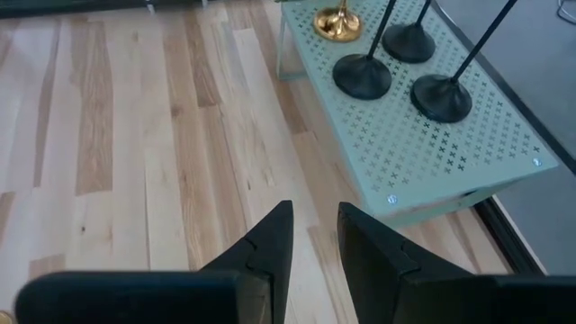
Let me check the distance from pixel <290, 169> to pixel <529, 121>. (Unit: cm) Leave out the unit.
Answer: 184.6
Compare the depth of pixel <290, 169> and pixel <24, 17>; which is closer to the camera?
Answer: pixel <290, 169>
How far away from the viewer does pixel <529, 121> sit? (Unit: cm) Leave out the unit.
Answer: 164.6
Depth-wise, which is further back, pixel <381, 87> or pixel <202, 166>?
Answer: pixel <202, 166>
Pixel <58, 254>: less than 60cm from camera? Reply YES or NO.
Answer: YES
